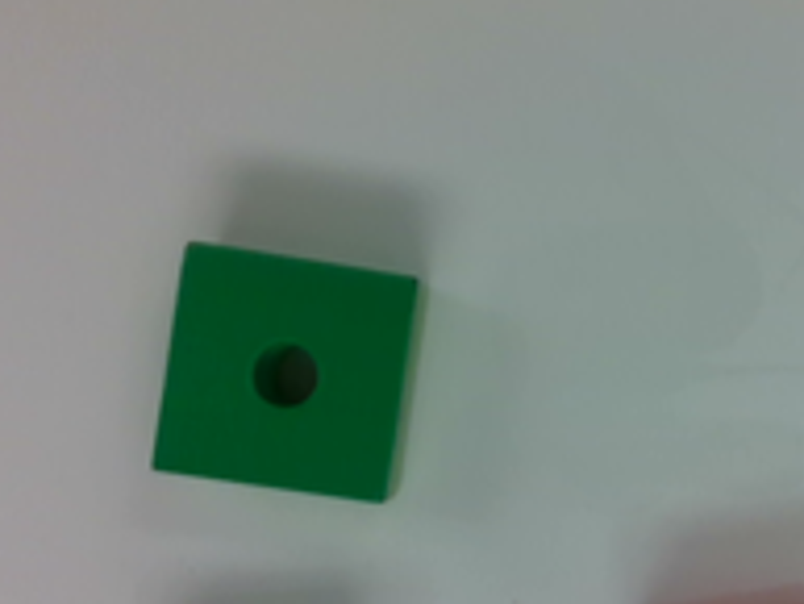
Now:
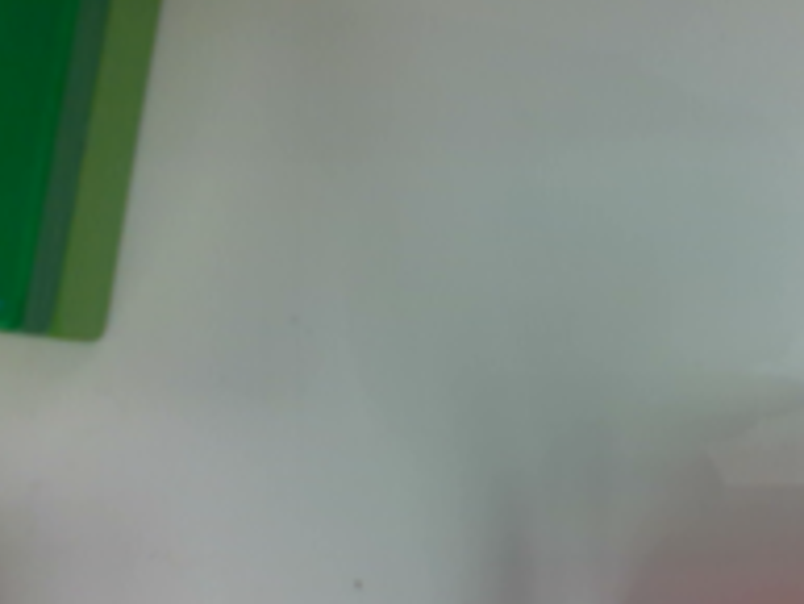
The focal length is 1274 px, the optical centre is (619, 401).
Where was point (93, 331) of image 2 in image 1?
[398, 490]
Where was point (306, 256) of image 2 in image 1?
[489, 451]
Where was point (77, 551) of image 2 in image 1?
[389, 589]
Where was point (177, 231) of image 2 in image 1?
[431, 441]
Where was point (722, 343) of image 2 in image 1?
[685, 487]
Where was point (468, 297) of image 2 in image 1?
[565, 468]
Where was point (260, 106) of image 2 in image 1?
[468, 382]
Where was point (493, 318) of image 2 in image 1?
[576, 478]
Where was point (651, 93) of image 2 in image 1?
[650, 369]
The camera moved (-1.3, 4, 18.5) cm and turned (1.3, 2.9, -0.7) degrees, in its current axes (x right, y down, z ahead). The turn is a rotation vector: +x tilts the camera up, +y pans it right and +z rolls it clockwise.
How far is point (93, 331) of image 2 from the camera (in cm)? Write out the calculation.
Same point in image 1: (398, 490)
Lens distortion: small
Corrected for the turn = (398, 490) rotated by (-1.3, -2.9, 0.7) degrees = (329, 517)
Shift in x = 329 − 93 = 236 px
Pixels from centre = 329 − 619 = -290 px
Depth = (focal length × move right − pixels from centre × move ahead) ÷ shift = (1274 × (-1.3) − (-290) × 18.5) ÷ 236 = (-1656.2 − (-5365)) ÷ 236 = 3708.8 ÷ 236 = 15.7 cm
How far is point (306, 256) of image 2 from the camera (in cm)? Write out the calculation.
Same point in image 1: (489, 451)
Lens distortion: small
Corrected for the turn = (489, 451) rotated by (-1.3, -2.9, 0.7) degrees = (422, 478)
Shift in y = 478 − 256 = 222 px
Pixels from centre = 478 − 401 = 77 px
Depth = (focal length × move down − pixels from centre × move ahead) ÷ shift = (1274 × 4 − 77 × 18.5) ÷ 222 = (5096 − 1424.5) ÷ 222 = 3671.5 ÷ 222 = 16.5 cm
